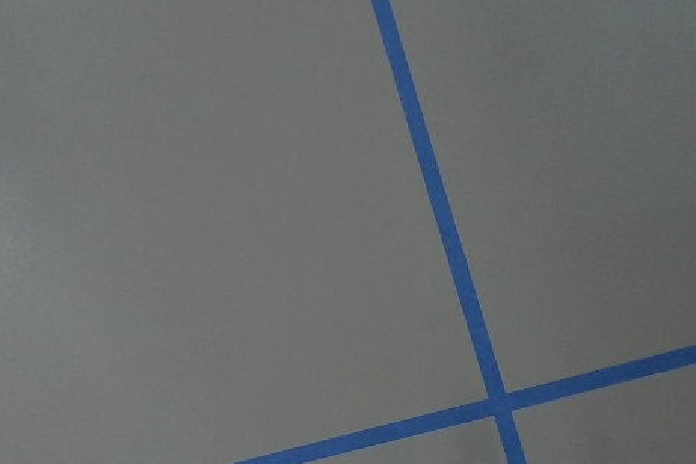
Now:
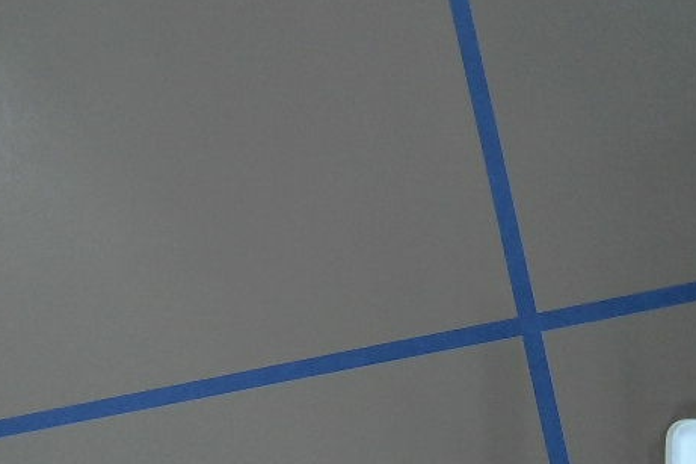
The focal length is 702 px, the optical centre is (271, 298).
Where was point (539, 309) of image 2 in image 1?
[508, 389]
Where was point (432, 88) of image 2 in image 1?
[393, 190]
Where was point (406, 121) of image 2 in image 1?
[372, 222]
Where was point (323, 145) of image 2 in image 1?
[297, 248]
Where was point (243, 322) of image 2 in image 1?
[233, 417]
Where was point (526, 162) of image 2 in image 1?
[485, 253]
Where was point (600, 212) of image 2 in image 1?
[557, 296]
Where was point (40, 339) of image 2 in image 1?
[44, 442]
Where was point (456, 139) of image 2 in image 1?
[419, 236]
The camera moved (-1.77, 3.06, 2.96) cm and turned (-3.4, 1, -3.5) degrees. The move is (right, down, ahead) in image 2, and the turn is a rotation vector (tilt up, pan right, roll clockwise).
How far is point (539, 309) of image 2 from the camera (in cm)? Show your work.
In image 1: (508, 389)
Lens distortion: small
Without the rotation = (508, 389) rotated by (3.4, -1, 3.5) degrees = (488, 360)
Disparity in x = 488 - 539 = -51 px
Pixels from centre = 488 - 271 = 217 px
Depth = (focal length * move right - pixels from centre * move ahead) / disparity = (702 * (-1.77) - 217 * 2.96) / (-51) = (-1242.54 - 642.32) / (-51) = -1884.86 / (-51) = 37.0 cm
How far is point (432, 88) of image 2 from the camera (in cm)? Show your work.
In image 1: (393, 190)
Lens distortion: small
Without the rotation = (393, 190) rotated by (3.4, -1, 3.5) degrees = (389, 155)
Disparity in y = 155 - 88 = 67 px
Pixels from centre = 155 - 298 = -143 px
Depth = (focal length * move down - pixels from centre * move ahead) / disparity = (702 * 3.06 - (-143) * 2.96) / 67 = (2148.12 - (-423.28)) / 67 = 2571.4 / 67 = 38.4 cm
